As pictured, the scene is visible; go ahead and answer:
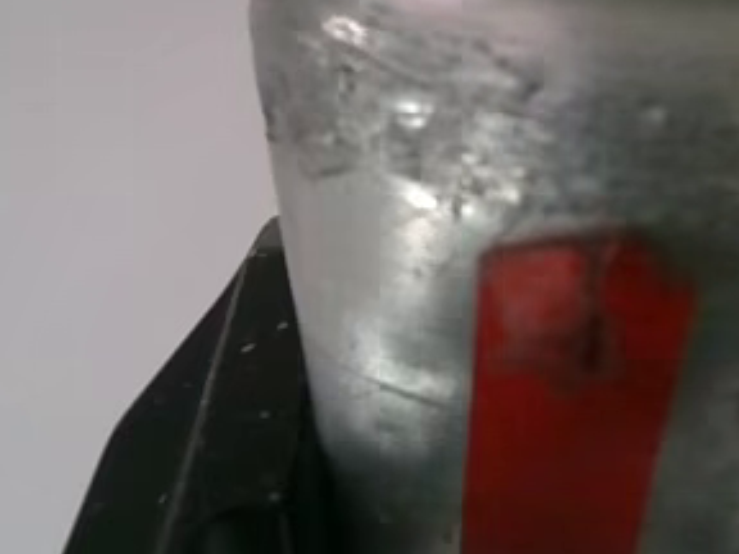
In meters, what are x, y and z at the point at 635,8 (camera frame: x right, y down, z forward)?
(0.014, -0.014, 0.050)

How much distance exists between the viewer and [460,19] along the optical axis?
0.052 meters

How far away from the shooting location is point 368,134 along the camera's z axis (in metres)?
0.055

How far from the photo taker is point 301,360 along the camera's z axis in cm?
6.9

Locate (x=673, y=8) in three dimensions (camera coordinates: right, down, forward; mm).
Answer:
(16, -14, 50)

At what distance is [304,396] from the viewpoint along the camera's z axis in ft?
0.220

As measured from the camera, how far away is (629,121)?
0.051m

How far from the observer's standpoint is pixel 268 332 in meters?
0.071

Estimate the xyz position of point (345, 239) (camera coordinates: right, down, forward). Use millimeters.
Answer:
(-1, -2, 58)

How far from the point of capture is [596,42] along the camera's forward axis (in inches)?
1.97

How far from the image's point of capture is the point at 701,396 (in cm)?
5.4

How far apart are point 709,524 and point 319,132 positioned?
0.105 feet

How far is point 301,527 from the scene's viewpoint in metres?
0.065
